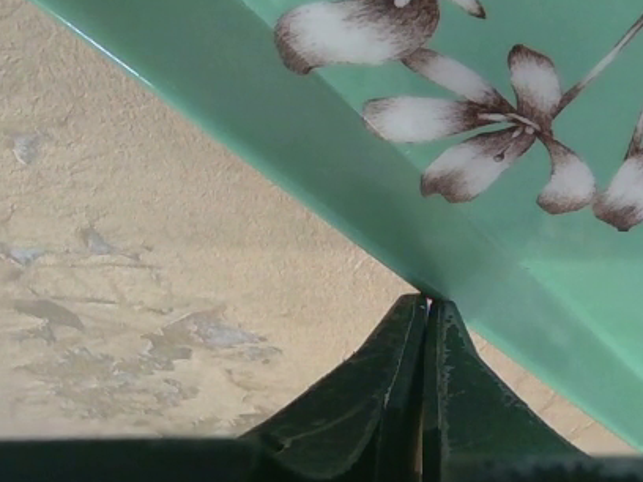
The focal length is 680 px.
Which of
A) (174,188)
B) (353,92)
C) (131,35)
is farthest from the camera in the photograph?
(174,188)

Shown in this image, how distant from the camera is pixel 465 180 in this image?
5.39 inches

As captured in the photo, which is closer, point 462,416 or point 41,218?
point 462,416

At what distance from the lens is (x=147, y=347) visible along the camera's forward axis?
23.4 centimetres

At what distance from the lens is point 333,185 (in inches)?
4.92

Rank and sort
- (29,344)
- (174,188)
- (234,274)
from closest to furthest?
1. (174,188)
2. (234,274)
3. (29,344)

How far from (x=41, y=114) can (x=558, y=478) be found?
0.134m

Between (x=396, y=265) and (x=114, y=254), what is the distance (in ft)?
0.274

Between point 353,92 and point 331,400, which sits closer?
point 331,400

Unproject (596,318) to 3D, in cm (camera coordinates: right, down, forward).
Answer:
(7.5, 2.2, 17.8)

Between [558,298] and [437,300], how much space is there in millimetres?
51

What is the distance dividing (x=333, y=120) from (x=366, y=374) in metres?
0.048

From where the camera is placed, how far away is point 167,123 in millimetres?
140

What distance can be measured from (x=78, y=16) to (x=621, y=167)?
0.096 m

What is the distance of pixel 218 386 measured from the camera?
10.13 inches

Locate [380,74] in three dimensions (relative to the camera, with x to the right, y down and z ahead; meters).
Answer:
(0.010, -0.029, 0.117)

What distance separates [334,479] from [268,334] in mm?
170

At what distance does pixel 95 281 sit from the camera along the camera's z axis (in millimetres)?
200

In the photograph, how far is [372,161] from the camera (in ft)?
0.426

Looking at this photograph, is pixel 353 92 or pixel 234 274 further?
pixel 234 274

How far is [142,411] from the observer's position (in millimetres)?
289

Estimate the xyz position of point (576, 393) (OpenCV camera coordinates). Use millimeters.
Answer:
(71, 43, 183)

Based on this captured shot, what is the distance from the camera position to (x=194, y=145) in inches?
5.70
